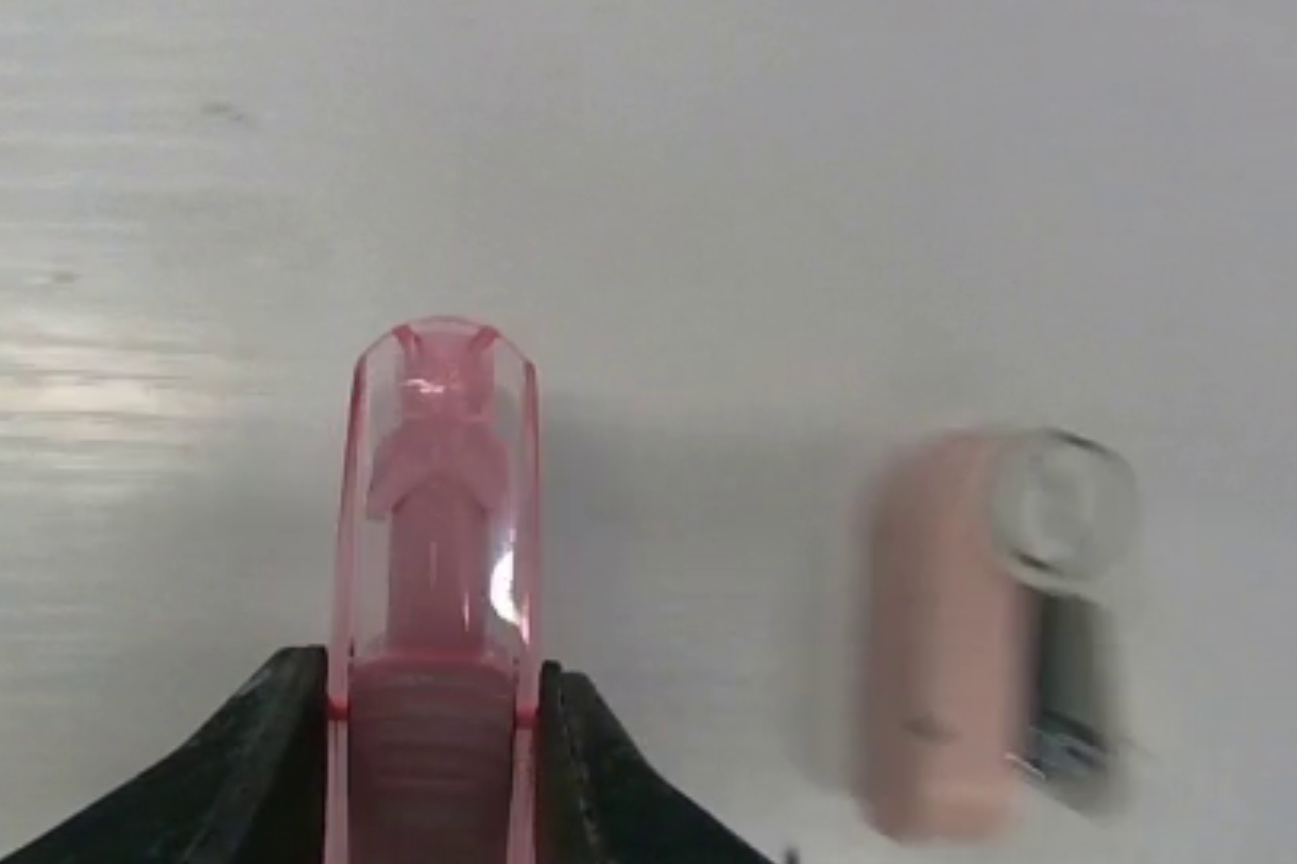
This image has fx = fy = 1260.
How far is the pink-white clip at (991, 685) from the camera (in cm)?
19.0
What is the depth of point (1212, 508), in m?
0.212
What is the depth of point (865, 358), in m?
0.199
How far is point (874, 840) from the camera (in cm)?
20.6
